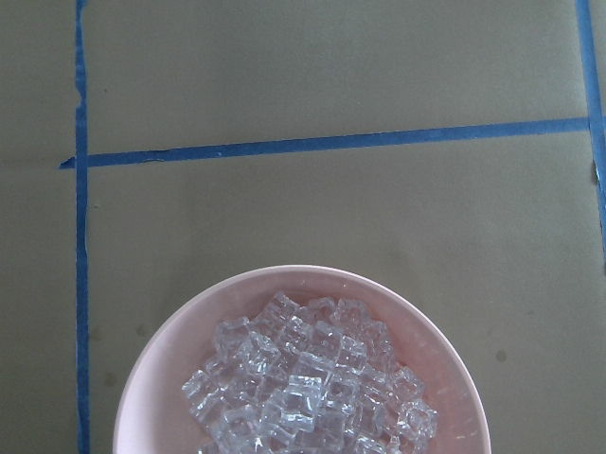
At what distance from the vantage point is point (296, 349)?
294 mm

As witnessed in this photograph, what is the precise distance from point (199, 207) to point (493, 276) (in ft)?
0.767

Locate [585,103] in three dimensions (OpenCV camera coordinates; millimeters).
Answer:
(217, -94, 337)

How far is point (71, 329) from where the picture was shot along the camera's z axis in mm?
348

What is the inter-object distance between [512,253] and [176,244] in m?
0.260

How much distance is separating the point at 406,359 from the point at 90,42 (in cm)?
35.5

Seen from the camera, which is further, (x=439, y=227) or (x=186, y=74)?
(x=186, y=74)

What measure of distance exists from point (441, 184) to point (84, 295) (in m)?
0.295

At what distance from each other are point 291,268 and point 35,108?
0.902 feet

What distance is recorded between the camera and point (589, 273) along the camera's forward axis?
327mm

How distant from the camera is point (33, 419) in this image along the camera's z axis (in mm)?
344

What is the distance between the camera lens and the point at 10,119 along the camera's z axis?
1.196ft

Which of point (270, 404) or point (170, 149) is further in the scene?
point (170, 149)

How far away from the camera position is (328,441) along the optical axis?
0.281 m

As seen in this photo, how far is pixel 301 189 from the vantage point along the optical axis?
346mm

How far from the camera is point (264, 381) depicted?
0.959 feet

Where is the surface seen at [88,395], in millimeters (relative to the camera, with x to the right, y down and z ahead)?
(-169, 134, 343)

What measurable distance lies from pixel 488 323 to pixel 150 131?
304 millimetres

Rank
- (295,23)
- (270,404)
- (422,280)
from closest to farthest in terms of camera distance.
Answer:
(270,404) → (422,280) → (295,23)

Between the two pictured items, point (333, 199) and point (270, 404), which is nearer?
point (270, 404)

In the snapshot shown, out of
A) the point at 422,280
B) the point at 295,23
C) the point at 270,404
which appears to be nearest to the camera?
the point at 270,404

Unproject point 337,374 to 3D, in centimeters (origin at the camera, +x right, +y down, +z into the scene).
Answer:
(2.2, 9.7, 28.5)

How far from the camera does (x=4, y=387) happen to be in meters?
0.347
